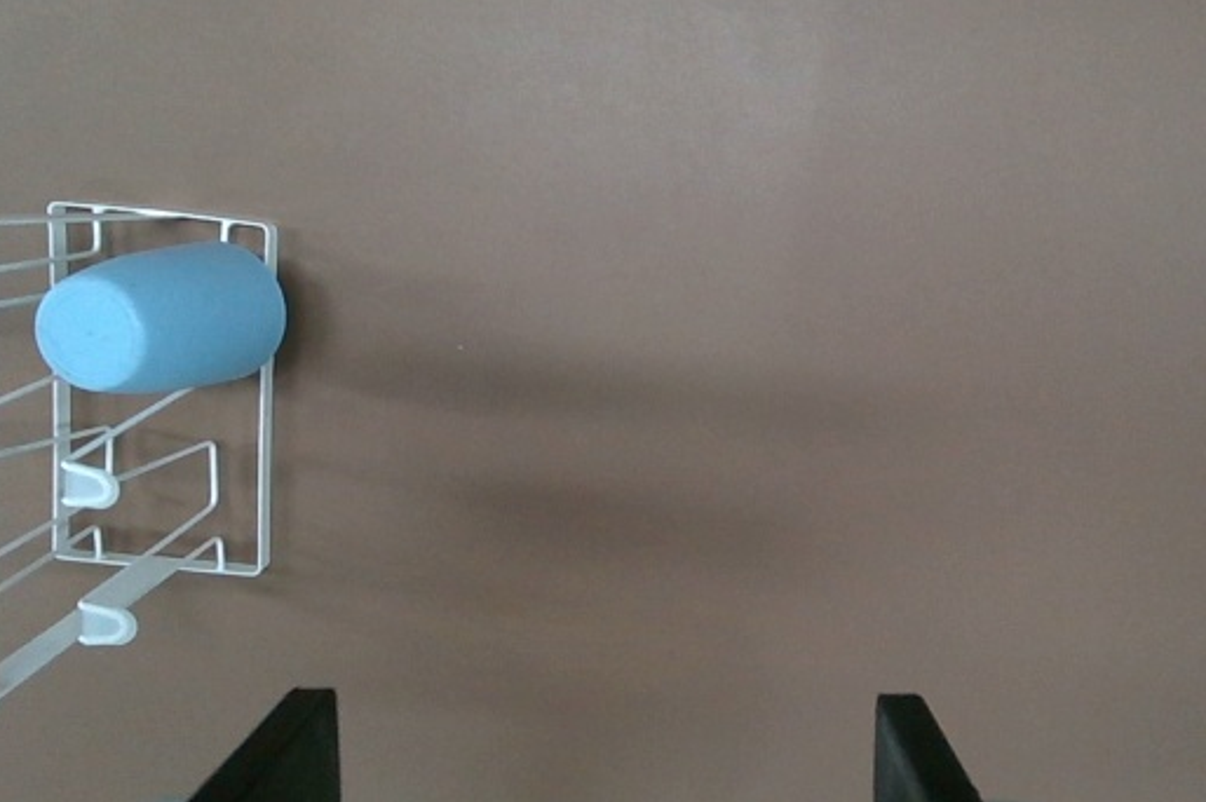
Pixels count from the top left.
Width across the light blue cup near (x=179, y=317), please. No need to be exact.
Just about 7 cm.
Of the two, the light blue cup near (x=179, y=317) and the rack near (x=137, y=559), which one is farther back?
Looks like the rack.
